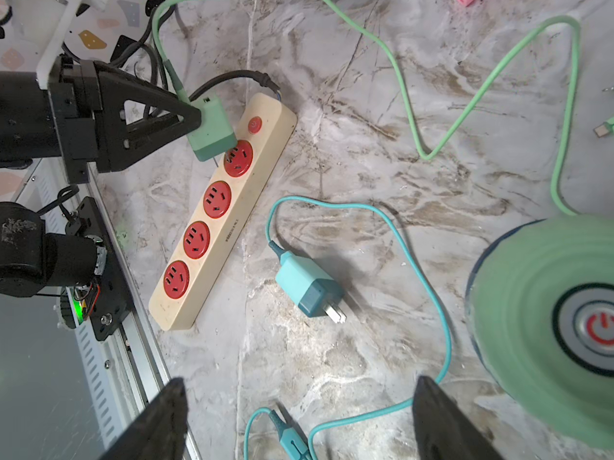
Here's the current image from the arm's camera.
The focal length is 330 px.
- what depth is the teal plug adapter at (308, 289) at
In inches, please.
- Approx. 9.8in.
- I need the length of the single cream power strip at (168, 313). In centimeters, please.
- Approx. 24.5cm.
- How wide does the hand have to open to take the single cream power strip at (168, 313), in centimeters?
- Approx. 5.2cm.
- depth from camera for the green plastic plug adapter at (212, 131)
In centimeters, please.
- Approx. 29.7cm.
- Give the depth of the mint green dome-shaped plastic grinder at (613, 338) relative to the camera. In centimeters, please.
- Approx. 11.1cm.
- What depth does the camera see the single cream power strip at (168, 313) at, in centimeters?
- Approx. 33.7cm.
